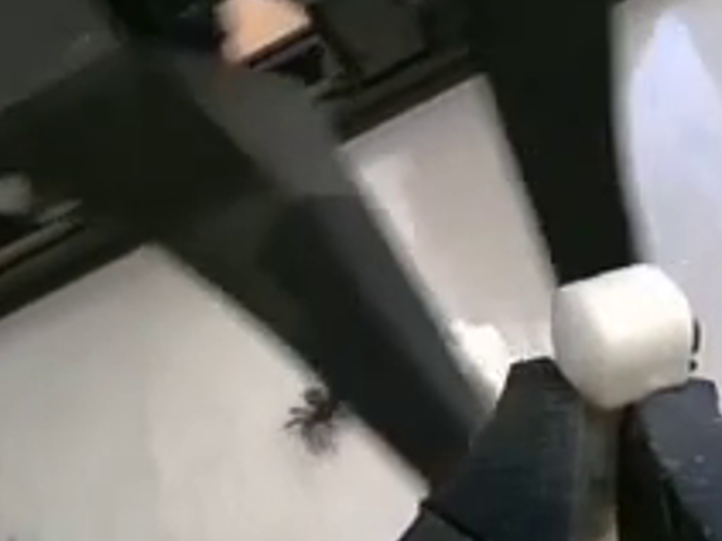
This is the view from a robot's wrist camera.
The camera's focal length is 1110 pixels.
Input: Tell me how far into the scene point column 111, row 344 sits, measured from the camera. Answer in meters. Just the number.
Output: 0.493
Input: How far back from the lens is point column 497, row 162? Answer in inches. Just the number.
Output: 17.2
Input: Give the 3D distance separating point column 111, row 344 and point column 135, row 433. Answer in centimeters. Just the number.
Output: 5.5
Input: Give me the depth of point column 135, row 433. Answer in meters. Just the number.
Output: 0.451
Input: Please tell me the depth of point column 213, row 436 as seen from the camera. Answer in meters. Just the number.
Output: 0.427
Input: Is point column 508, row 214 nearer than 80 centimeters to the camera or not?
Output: yep
